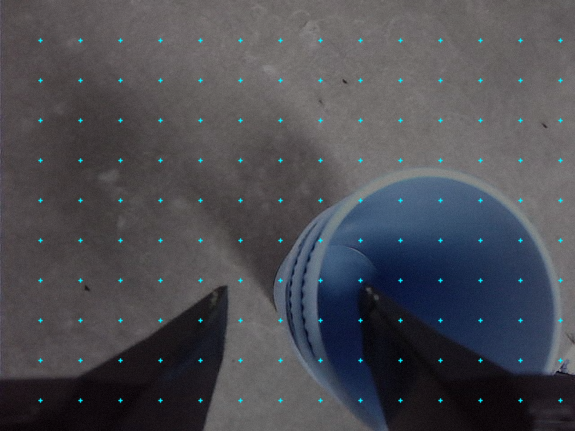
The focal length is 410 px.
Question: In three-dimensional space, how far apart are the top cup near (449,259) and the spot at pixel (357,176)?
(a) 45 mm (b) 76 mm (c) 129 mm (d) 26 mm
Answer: c

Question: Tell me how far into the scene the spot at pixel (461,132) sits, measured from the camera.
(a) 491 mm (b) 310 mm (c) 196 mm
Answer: b

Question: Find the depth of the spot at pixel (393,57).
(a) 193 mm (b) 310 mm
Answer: b

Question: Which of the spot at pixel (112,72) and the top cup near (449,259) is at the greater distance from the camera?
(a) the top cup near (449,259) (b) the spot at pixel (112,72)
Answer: b

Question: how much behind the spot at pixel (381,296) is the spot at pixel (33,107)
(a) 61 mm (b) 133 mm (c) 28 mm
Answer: b

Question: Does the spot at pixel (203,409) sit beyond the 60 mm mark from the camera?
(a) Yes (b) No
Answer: a

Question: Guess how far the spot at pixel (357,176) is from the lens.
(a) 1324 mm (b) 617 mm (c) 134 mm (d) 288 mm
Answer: d

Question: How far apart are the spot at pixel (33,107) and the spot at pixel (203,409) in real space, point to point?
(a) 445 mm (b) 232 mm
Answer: b

